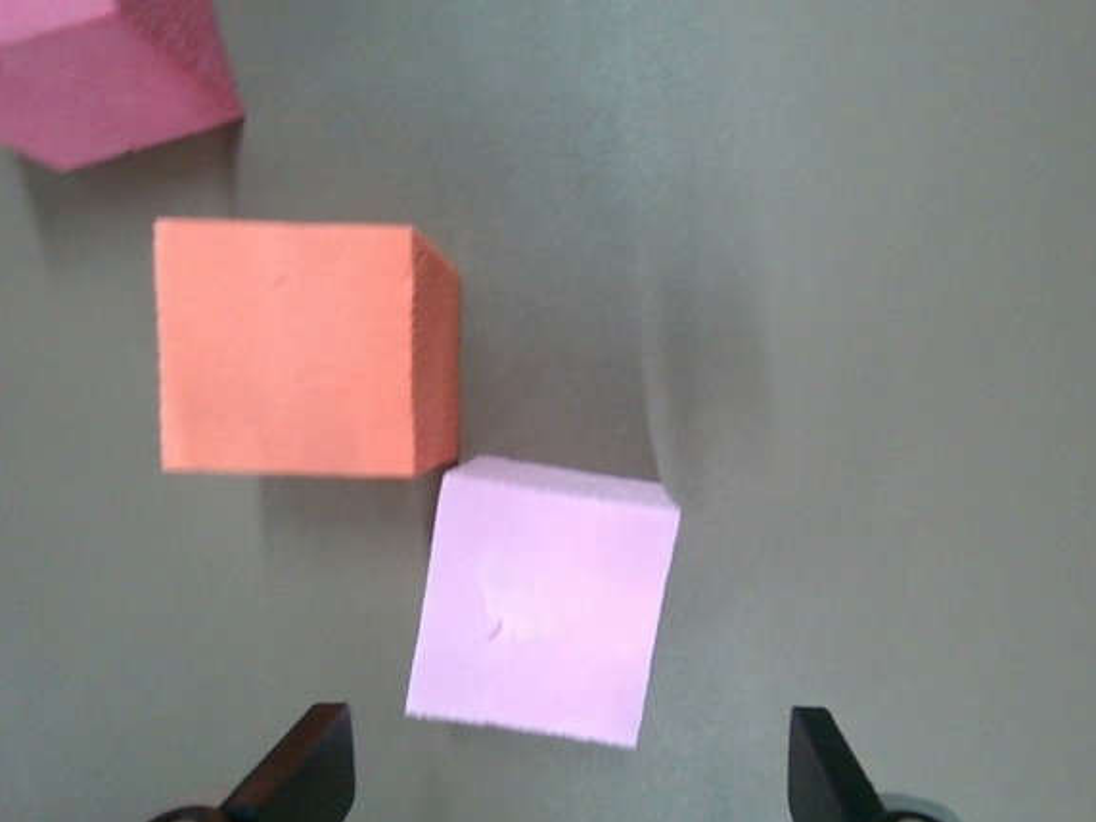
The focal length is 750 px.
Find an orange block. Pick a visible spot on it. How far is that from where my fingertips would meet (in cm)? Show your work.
Where the fingertips would meet: pixel (570, 749), depth ≈ 16.4 cm
Orange block: pixel (286, 374), depth ≈ 17.8 cm
Ahead = object depth − fingertip depth = 17.8 − 16.4 = 1.4 cm
Right of the fingertips ≈ -6.9 cm
Down from the fingertips ≈ -8.5 cm
Total distance = √(ahead² + right² + down²) = √(1.4² + (-6.9)² + (-8.5)²) = 11.0 cm
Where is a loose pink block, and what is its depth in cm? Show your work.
Location: (545, 598)
Edge pixels: (426, 582), (657, 618)
Span in the image = √((657 − 426)² + (618 − 582)²) = 234 px
Actual span ≈ 5.8 cm
Depth = focal length × actual span ÷ span in the image = 750 × 5.8 ÷ 234 = 18.6 cm
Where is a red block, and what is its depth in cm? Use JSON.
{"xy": [94, 79], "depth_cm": 19.0}
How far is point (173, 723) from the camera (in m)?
0.25
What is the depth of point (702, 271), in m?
0.24
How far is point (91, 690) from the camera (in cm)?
24.6
